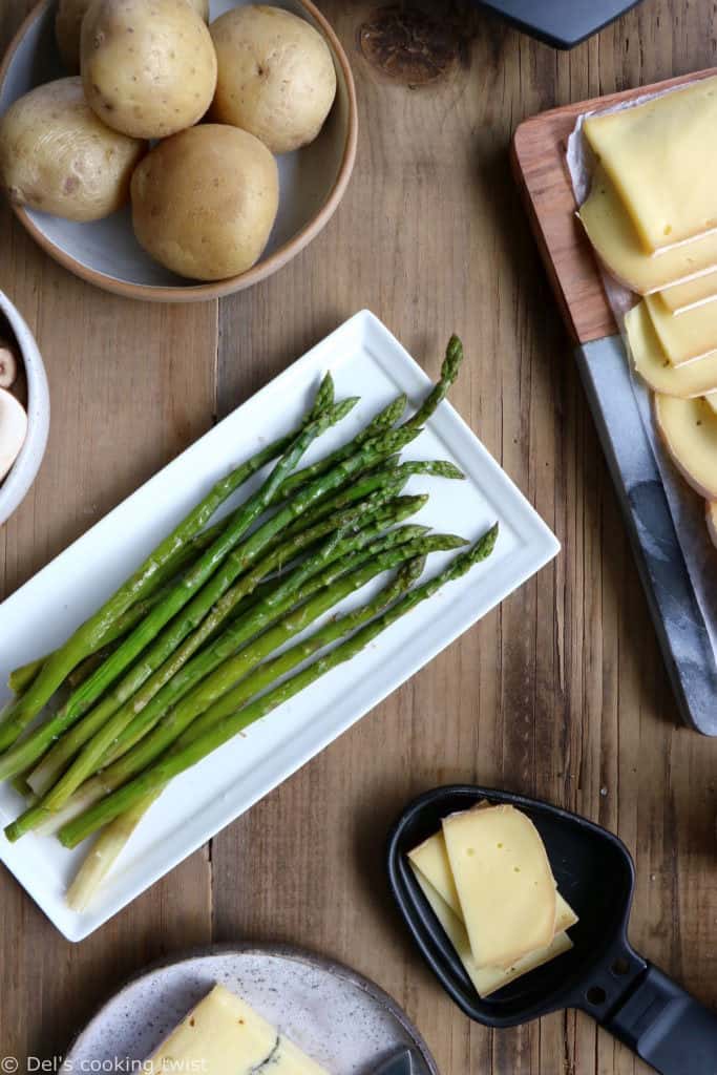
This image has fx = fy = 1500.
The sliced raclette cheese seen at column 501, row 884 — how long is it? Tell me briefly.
Probably 65 millimeters.
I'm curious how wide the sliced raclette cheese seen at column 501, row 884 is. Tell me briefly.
Roughly 41 millimeters.
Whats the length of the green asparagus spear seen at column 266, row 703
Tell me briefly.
223 millimeters.
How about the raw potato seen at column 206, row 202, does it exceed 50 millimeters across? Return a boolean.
True
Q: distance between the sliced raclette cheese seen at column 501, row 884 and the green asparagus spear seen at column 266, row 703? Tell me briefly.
Roughly 130 millimeters in a straight line.
